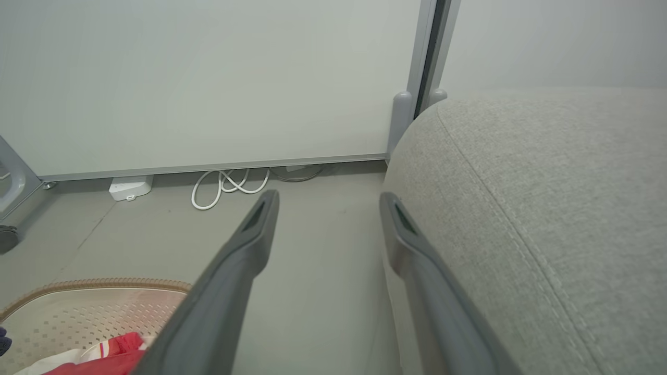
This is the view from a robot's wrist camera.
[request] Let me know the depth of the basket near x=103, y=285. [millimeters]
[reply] 325
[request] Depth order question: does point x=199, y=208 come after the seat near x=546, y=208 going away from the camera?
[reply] yes
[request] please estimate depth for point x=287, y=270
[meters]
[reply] 0.512
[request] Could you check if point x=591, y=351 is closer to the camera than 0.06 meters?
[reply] no
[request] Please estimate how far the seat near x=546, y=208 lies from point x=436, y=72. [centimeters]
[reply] 46.8
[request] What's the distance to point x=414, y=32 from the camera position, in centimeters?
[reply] 47.8
